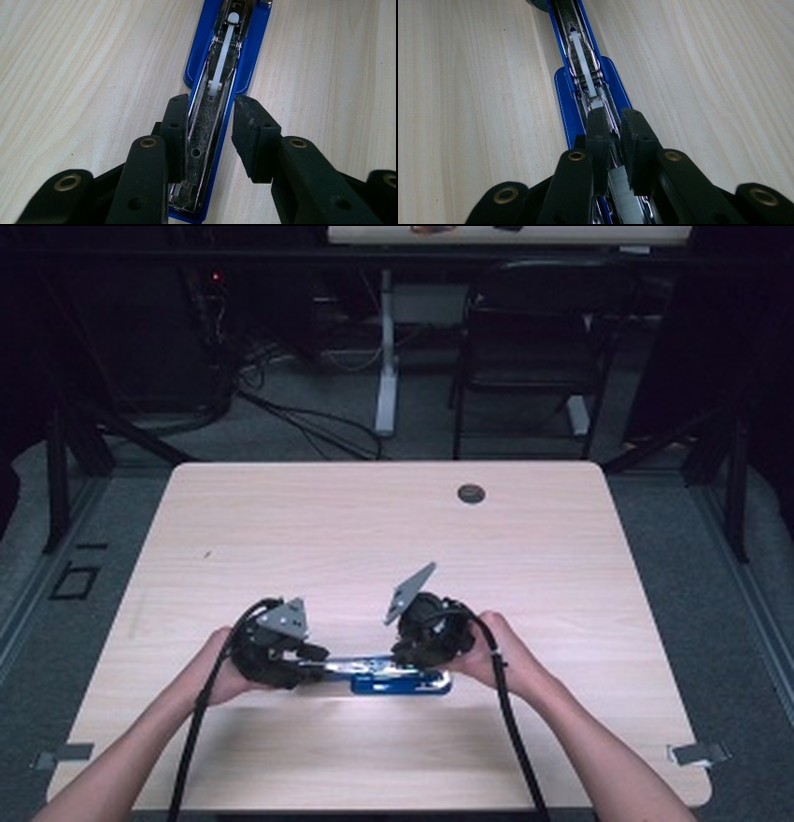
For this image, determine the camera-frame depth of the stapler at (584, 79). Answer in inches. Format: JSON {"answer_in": 5.2}
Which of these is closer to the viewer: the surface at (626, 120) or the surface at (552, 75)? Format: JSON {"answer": "surface at (626, 120)"}
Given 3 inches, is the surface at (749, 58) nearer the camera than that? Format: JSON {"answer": false}
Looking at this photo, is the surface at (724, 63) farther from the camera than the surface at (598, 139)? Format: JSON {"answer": true}
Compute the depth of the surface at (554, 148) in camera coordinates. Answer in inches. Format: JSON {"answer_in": 6.0}
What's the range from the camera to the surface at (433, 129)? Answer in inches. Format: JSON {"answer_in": 6.2}
